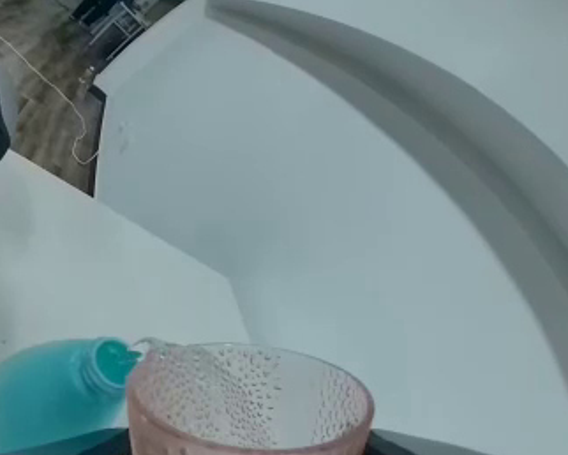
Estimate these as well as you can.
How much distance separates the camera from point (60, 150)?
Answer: 1.418 m
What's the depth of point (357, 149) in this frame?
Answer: 0.812 m
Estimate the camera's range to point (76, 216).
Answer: 0.301 m
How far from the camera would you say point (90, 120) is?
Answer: 1.971 m
